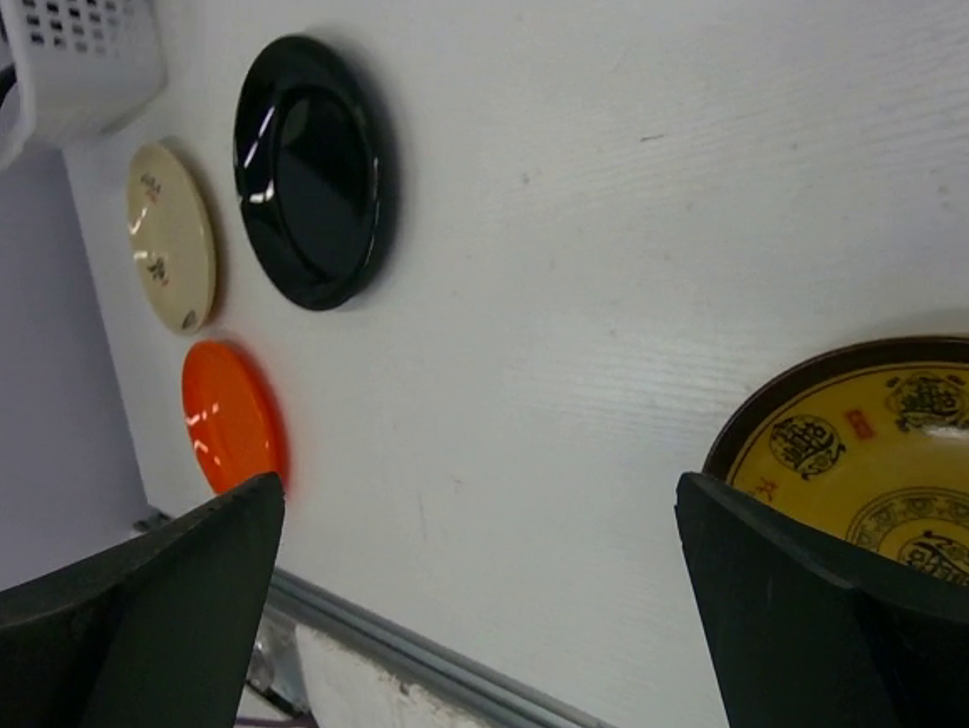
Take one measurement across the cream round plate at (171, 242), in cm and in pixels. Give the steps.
Actual size ≈ 14.9 cm
Opposite edges: (154, 145), (189, 333)
Size in the image = √((189 − 154)² + (333 − 145)²) = 191 px
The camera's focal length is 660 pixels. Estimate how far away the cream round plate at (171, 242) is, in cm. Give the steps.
Distance = focal length × actual size ÷ size in the image = 660 × 14.9 ÷ 191 = 51.5 cm
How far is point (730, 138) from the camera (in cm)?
22.3
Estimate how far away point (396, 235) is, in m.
0.35
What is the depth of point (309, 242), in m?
0.40
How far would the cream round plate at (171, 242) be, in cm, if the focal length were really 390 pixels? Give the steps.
Distance = focal length × actual size ÷ size in the image = 390 × 14.9 ÷ 191 = 30.4 cm
